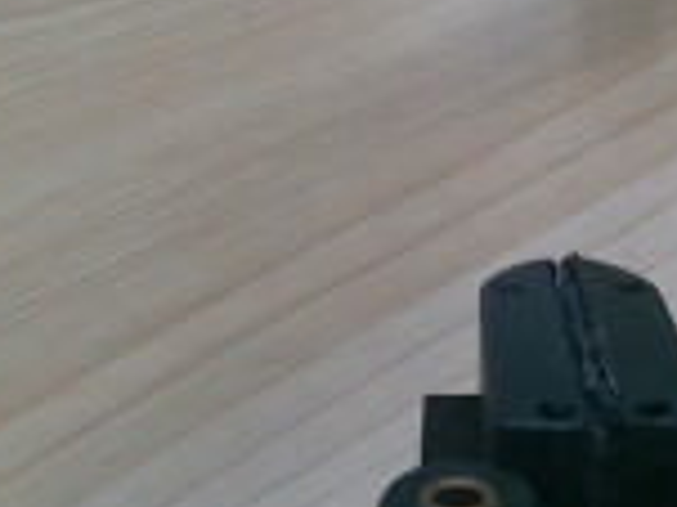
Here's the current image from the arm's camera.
> the spot at pixel (307,397) vs the spot at pixel (65,177), which is further away
spot at pixel (65,177)
> Distance from camera: which is greater, the spot at pixel (486,29) or the spot at pixel (517,379)?
spot at pixel (486,29)
> Of the spot at pixel (567,159) and the spot at pixel (553,491), which lies nearer to the camera?
spot at pixel (553,491)
> Guess how far the spot at pixel (60,334) is from the lens. Give it in cm. Number only.
18.8
> If you stretched a string from the spot at pixel (65,177) straight to the spot at pixel (486,29), how long would it be, in cm? Number only.
9.5
